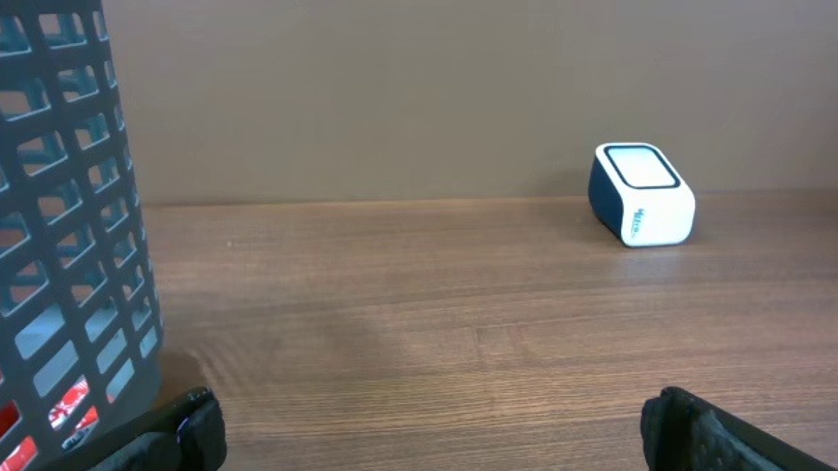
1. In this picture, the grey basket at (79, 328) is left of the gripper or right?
Left, judging by the image.
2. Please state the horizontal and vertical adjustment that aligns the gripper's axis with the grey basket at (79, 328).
Shift 17.8 centimeters to the left and 6.0 centimeters down.
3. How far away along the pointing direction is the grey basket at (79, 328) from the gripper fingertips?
About 11.1 centimeters along the axis.
